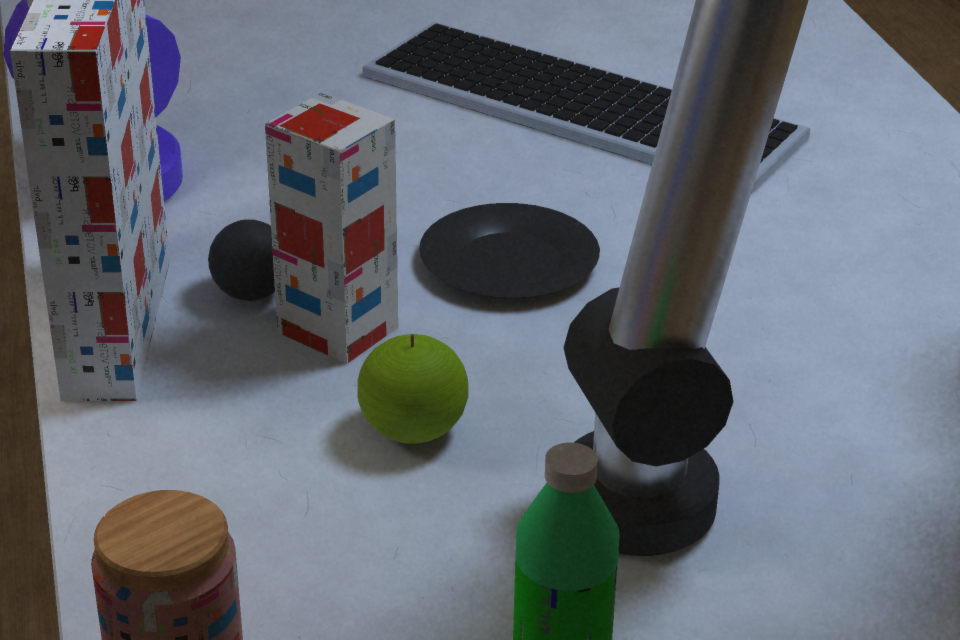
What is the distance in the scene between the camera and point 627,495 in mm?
1242

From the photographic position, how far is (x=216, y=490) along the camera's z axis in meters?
1.299

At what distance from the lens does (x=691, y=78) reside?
1096 mm

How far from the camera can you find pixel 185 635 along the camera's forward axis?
3.359ft

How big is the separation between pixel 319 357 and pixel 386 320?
0.203 feet

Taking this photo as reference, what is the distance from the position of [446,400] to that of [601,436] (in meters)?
0.131

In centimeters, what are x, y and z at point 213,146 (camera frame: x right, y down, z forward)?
(-25.3, -16.4, 172.5)

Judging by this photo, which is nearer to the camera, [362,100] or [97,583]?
[97,583]

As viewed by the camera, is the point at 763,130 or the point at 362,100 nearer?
the point at 763,130

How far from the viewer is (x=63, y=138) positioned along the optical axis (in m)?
1.260

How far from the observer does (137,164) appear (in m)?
1.389

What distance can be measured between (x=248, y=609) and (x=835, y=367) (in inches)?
20.34

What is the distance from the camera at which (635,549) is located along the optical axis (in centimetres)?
123.7

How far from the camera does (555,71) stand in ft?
5.999

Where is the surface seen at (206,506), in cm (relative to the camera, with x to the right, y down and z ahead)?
(-15.7, 10.7, 104.7)

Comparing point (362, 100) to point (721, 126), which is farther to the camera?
point (362, 100)

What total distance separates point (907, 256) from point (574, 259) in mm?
291
